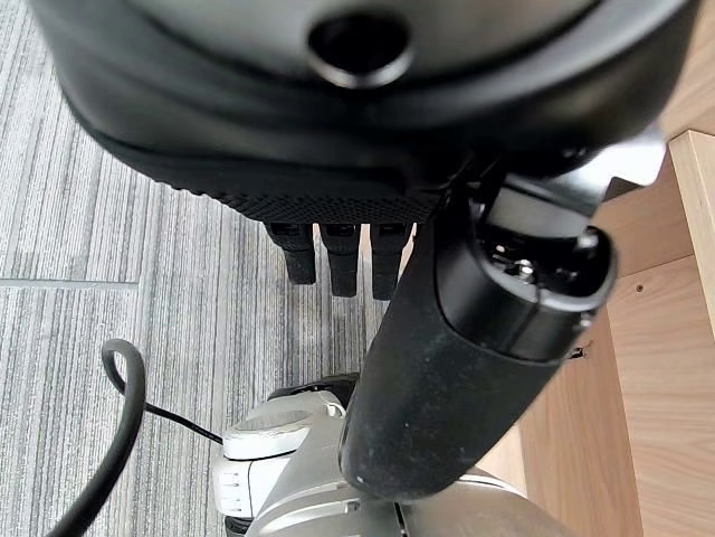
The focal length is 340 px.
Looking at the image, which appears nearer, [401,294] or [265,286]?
[401,294]

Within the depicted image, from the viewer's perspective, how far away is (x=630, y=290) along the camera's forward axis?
1.985ft

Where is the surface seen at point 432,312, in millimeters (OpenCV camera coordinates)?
(11, 6, 62)

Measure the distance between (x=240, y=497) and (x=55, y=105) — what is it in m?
0.714

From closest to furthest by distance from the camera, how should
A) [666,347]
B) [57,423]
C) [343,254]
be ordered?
1. [343,254]
2. [57,423]
3. [666,347]

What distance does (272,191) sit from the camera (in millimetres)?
65

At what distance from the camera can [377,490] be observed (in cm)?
10.1

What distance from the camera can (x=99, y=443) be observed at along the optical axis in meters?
0.494

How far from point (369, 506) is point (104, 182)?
2.228 feet

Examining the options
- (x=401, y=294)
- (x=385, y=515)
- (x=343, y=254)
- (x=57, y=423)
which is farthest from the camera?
(x=57, y=423)

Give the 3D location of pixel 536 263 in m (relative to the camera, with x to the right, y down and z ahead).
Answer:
(0.029, -0.003, 0.061)

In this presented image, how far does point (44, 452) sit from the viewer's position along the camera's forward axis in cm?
47.2

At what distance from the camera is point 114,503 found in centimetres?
48.2

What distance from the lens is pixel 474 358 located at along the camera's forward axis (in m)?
0.060

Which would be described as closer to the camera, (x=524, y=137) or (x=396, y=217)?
(x=524, y=137)

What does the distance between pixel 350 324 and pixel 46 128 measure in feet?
2.000

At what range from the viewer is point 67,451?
481mm

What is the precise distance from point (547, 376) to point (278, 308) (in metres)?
0.574

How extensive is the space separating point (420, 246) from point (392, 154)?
0.83 inches

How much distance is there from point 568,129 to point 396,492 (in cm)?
9.7

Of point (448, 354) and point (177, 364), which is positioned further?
point (177, 364)

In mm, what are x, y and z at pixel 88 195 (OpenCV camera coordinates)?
(-469, -141, 556)

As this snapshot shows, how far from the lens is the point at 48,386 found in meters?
0.491
